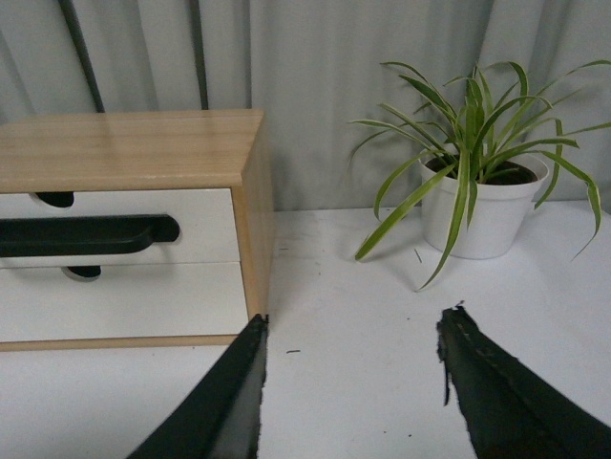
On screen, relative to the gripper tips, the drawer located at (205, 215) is higher.
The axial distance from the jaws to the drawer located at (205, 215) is 9 in.
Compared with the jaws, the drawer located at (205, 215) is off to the left.
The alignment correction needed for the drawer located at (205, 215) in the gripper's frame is 4 in to the left and 3 in down.
